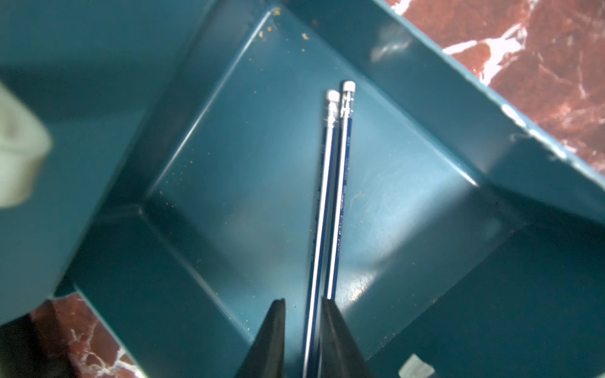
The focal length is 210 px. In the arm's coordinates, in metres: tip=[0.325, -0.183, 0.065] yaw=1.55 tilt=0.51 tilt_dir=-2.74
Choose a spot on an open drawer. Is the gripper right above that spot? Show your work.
Open drawer: pixel (245, 196)
Spot straight below the gripper: (317, 269)
Gap right in the image: about -0.051 m
Gap up in the image: about 0.045 m
Image right, in the arm's axes = (cos(yaw), sin(yaw)) = (cos(1.55), sin(1.55)) = (0.021, 1.000)
Image up, in the arm's axes = (-sin(yaw), cos(yaw)) = (-1.000, 0.021)
Move = gap right * image right + gap up * image up = -0.051 * (0.021, 1.000) + 0.045 * (-1.000, 0.021) = (-0.046, -0.050) m
Goal = tip + move = (0.325, -0.183) + (-0.046, -0.050) = (0.279, -0.233) m
Distance to move = sqrt((-0.046)^2 + (-0.050)^2) = 0.068 m
Lined up (within 0.02 m)? 0.068 >= 0.02, so no
